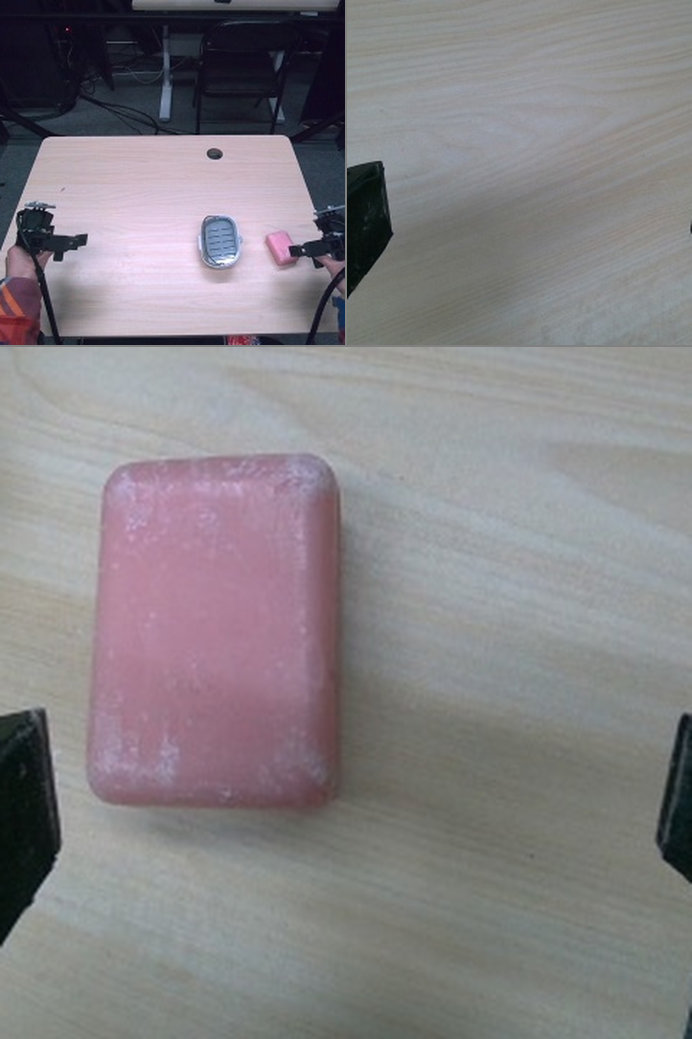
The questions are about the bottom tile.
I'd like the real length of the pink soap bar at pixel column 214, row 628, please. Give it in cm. 7.5
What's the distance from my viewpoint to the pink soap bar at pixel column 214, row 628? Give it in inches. 5.1
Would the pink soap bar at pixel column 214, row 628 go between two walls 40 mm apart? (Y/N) N
